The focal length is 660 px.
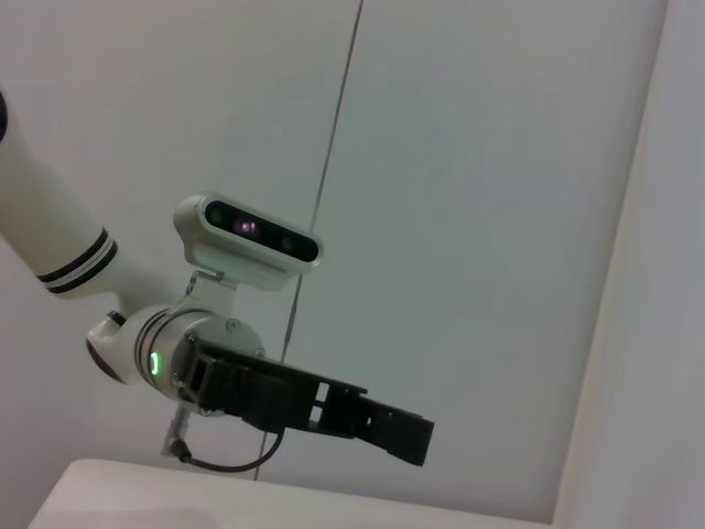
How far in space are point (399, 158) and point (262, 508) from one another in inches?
15.62

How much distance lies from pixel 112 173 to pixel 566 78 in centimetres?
52.7

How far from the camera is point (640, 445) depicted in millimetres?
704

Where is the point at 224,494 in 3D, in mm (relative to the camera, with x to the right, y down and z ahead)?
(-132, 221, 651)

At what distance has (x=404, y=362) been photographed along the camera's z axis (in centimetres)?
77.2

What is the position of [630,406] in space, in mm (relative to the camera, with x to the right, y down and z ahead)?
(294, 152, 732)

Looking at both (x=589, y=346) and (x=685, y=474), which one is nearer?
(x=685, y=474)

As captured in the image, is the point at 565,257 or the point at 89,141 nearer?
the point at 89,141

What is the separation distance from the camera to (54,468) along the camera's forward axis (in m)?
0.698

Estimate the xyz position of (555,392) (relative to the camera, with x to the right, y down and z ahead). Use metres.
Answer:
(0.238, 0.154, 0.816)

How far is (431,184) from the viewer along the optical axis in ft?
2.516

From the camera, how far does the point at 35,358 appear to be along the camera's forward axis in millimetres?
689

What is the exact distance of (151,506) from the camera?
591mm

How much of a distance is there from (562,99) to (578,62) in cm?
4.9

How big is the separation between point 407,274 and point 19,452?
44.9 cm

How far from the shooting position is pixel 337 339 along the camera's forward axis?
753 millimetres

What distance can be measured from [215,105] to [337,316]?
0.870 feet

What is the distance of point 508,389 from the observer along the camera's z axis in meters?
0.802

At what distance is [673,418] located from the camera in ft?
2.191

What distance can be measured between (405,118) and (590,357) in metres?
0.365
